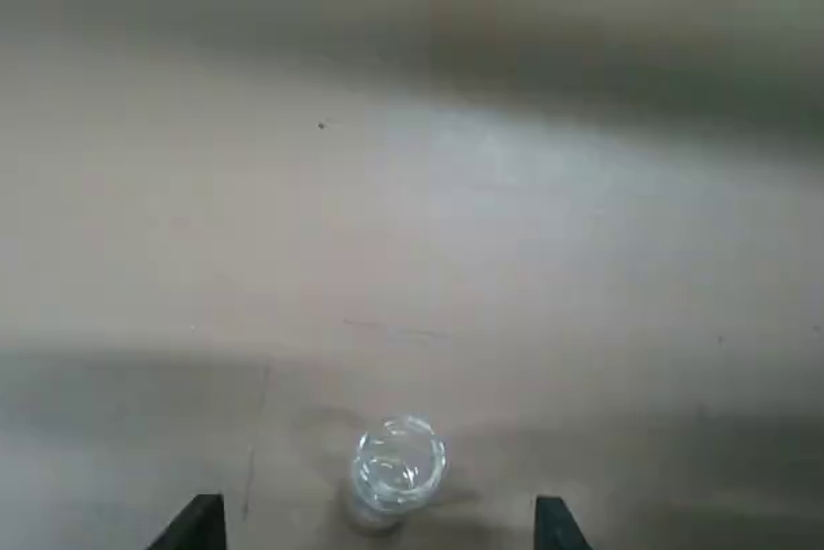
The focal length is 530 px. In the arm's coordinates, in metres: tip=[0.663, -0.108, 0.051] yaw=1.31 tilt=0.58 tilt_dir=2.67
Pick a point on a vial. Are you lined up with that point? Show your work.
Vial: pixel (398, 465)
Spot straight below the gripper: (374, 520)
Offset right in the picture ≈ 0.007 m
Offset up in the picture ≈ 0.019 m
Picture right, in the arm's axes = (cos(yaw), sin(yaw)) = (cos(1.31), sin(1.31)) = (0.258, 0.966)
Picture up, in the arm's axes = (-sin(yaw), cos(yaw)) = (-0.966, 0.258)
Move = offset right × picture right + offset up × picture up = 0.007 × (0.258, 0.966) + 0.019 × (-0.966, 0.258) = (-0.017, 0.012) m
Goal = tip + move = (0.663, -0.108) + (-0.017, 0.012) = (0.646, -0.096) m
Distance to move = √((-0.017)² + 0.012²) = 0.021 m
Lined up (within 0.02 m)? 0.021 ≥ 0.02, so no
